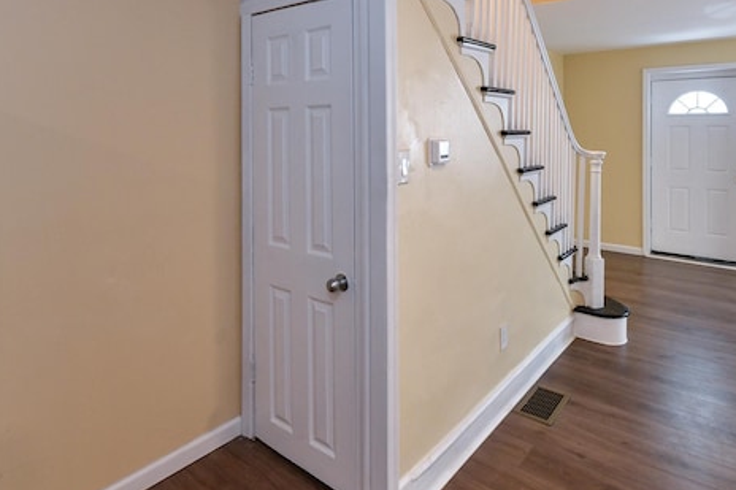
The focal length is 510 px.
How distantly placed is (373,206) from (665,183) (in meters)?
4.85

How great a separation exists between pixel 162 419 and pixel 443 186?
1.39 m

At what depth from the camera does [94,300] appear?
5.67 feet

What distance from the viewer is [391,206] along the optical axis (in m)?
1.65

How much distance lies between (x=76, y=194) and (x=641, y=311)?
3.81 m

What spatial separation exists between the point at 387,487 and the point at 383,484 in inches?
0.7

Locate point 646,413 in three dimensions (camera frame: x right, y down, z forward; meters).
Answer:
(1.33, 0.80, 2.47)

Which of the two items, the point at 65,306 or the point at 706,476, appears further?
the point at 706,476

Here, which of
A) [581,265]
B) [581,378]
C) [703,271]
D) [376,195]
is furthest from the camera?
[703,271]

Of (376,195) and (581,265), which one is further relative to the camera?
(581,265)

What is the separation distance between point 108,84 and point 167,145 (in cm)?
28

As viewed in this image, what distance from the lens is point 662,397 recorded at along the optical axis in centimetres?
261

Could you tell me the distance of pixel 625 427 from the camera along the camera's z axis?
235 cm

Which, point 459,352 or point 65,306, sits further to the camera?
point 459,352

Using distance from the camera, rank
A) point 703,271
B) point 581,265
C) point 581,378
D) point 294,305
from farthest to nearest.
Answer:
point 703,271, point 581,265, point 581,378, point 294,305

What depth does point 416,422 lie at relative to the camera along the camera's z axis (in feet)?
6.19

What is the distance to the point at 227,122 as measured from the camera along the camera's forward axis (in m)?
2.03

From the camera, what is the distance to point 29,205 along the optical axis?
1546mm

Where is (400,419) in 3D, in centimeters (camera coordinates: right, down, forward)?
(11, 60, 178)

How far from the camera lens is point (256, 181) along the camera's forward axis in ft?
6.73

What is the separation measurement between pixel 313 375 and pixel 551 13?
3.28 m

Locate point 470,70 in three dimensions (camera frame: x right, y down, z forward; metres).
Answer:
(0.43, -0.74, 2.09)

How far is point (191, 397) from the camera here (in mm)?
2044
